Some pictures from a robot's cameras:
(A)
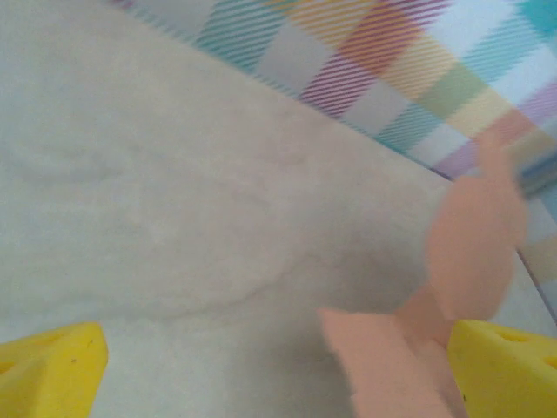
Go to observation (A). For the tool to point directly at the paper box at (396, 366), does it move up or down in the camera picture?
down
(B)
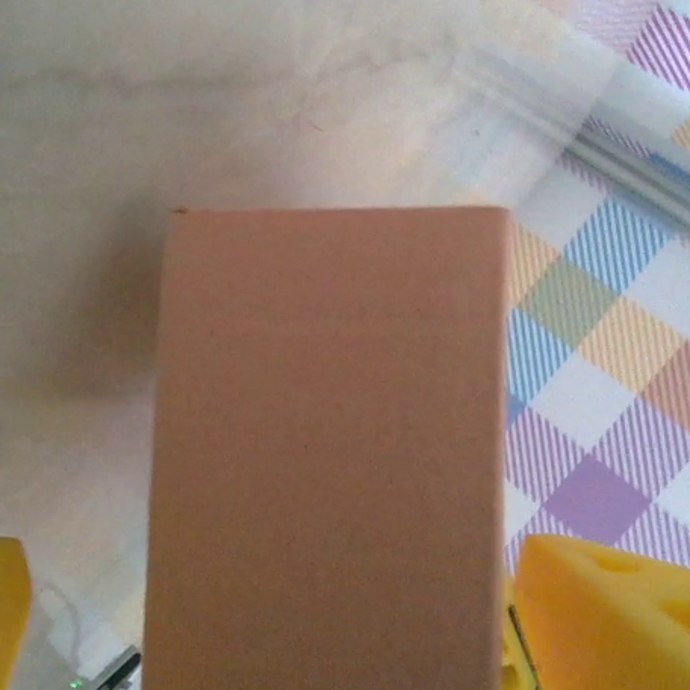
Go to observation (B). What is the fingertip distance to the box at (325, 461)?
roughly 2.9 centimetres
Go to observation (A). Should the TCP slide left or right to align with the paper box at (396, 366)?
right
